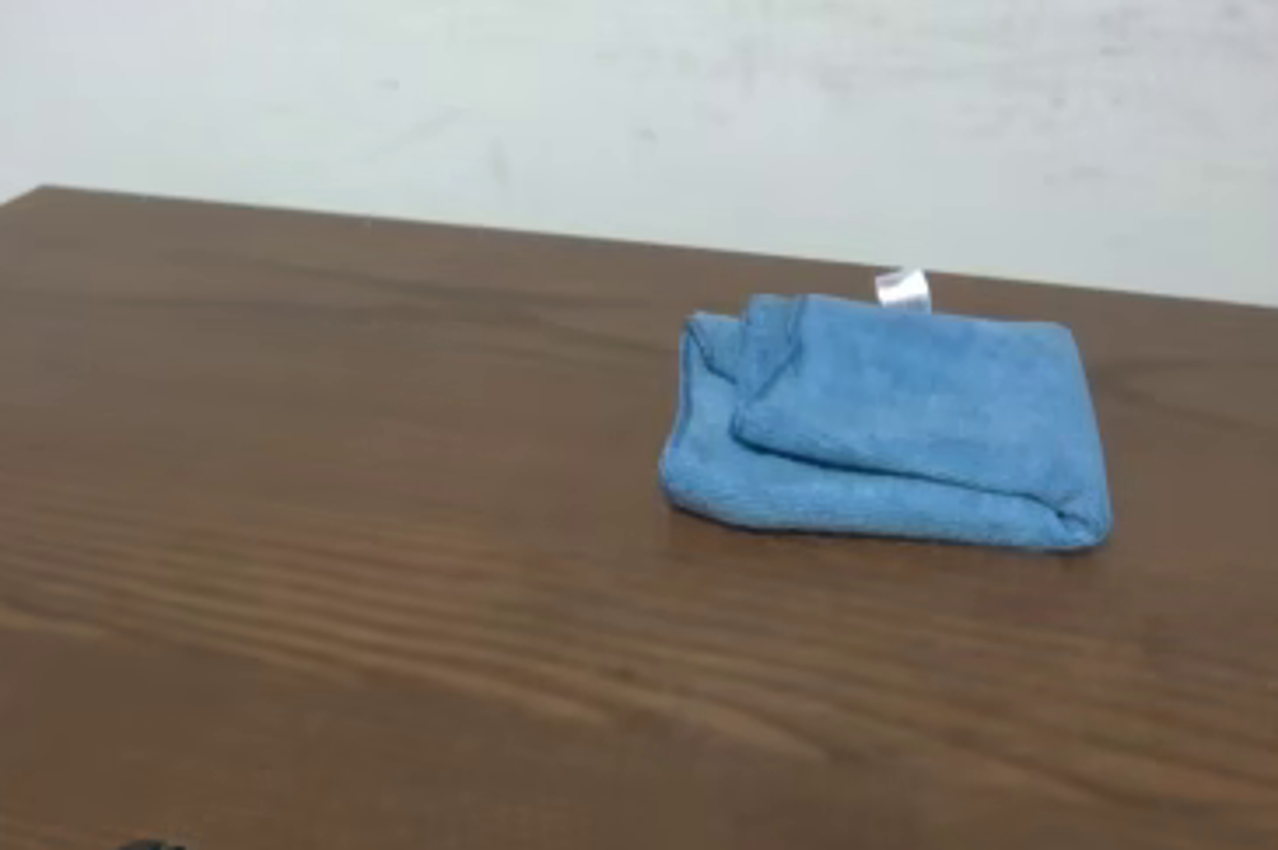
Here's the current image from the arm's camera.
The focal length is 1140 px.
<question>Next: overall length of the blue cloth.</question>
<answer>around 15.5cm</answer>
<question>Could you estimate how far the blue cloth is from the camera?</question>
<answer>around 41.7cm</answer>
